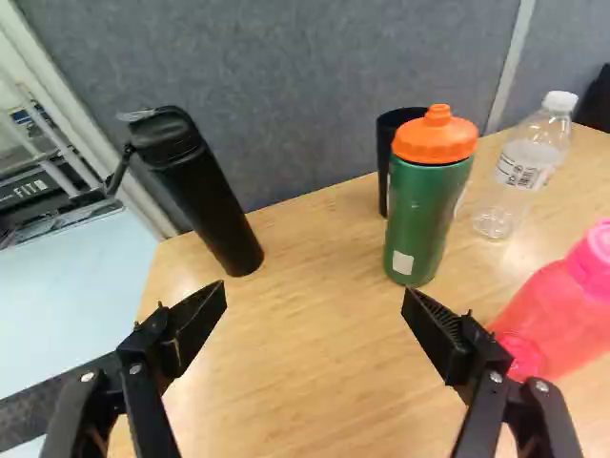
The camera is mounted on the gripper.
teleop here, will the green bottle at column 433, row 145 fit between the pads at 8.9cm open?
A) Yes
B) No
A

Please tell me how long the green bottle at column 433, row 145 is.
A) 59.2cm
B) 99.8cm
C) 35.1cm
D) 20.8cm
D

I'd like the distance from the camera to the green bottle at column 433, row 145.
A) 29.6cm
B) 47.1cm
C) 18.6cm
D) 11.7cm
C

